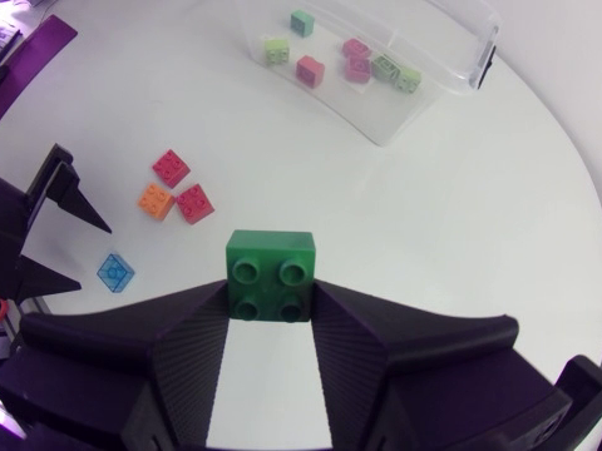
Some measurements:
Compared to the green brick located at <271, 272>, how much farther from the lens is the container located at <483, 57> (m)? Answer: about 0.098 metres
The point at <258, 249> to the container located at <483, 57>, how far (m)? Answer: about 0.270 metres
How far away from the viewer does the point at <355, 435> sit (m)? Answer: about 0.053 metres
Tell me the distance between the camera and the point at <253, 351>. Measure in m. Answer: about 0.281 metres
